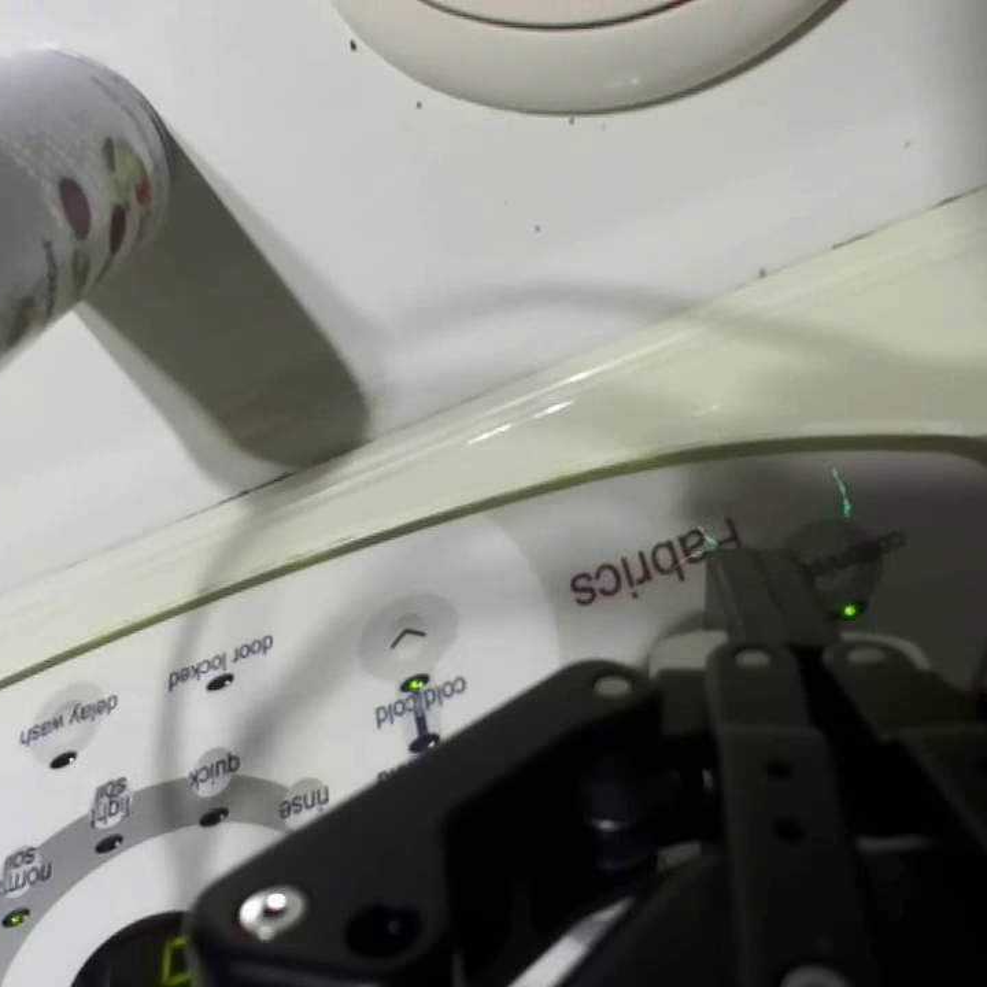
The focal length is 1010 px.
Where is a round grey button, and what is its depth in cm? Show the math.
Location: (409, 632)
Opposite edges: (360, 655), (456, 619)
Span in pixels = sqrt((456 - 360)^2 + (655 - 619)^2) = 103 px
True span: about 2.0 cm
Depth = focal length * true span / span in pixels = 1010 * 2.0 / 103 = 19.6 cm
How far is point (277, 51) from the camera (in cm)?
19.0
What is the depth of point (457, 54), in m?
0.189
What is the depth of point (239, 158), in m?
0.199
